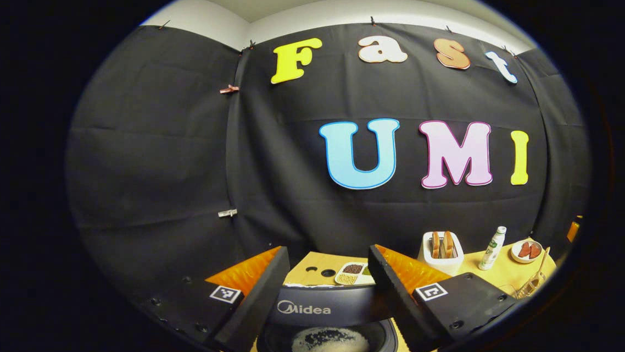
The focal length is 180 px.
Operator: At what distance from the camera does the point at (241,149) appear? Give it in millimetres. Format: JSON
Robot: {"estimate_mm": 851}
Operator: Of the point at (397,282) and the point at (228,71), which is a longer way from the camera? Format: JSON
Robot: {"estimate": "point at (228,71)"}
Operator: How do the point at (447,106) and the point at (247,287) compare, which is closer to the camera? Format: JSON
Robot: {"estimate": "point at (247,287)"}
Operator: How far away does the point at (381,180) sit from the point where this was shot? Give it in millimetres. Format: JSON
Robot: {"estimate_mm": 667}
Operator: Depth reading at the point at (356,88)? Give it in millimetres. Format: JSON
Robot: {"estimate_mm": 667}
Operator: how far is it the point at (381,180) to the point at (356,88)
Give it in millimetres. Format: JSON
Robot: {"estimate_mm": 470}
